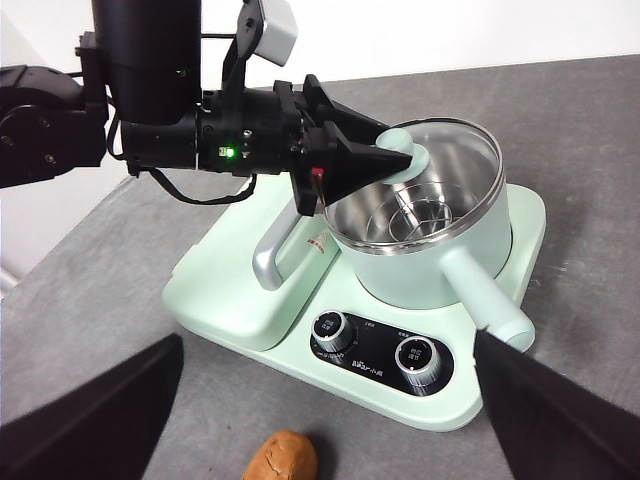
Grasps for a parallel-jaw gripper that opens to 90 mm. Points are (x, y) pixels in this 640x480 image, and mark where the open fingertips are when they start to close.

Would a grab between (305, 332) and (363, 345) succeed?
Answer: Yes

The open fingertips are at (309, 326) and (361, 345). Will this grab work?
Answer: Yes

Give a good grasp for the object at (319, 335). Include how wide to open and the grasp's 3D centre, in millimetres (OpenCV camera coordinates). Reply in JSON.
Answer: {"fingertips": [[306, 314], [365, 358]], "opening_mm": 83, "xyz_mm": [6, 88, 411]}

